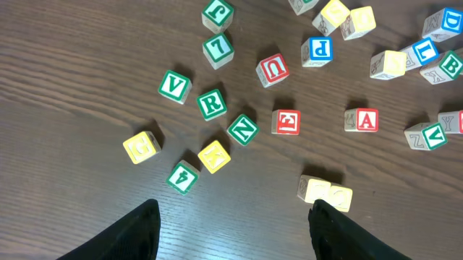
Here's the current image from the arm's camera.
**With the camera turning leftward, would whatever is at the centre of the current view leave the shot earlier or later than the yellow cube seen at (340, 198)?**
later

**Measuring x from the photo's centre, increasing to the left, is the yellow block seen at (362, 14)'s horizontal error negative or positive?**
negative

